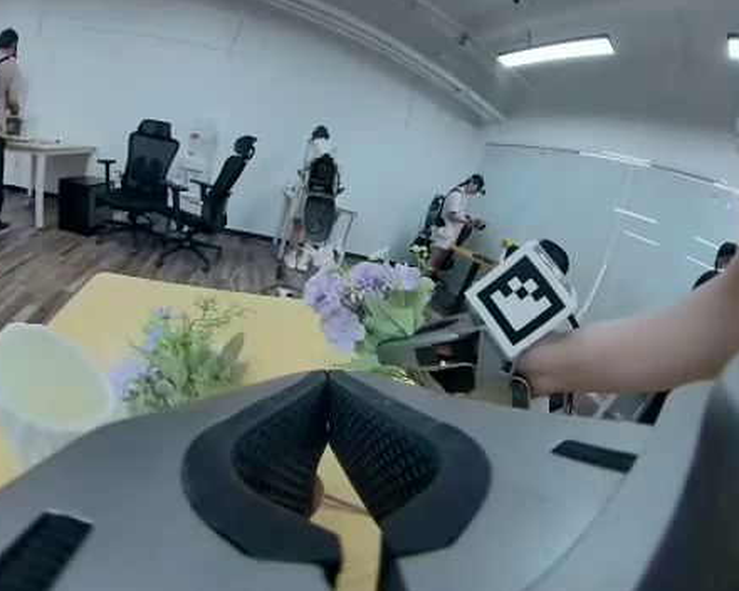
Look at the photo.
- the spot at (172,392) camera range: 20.9 cm.
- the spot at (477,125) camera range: 394.8 cm.
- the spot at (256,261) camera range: 254.5 cm.
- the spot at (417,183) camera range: 387.2 cm.
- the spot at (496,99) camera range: 354.9 cm.
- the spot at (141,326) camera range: 32.8 cm.
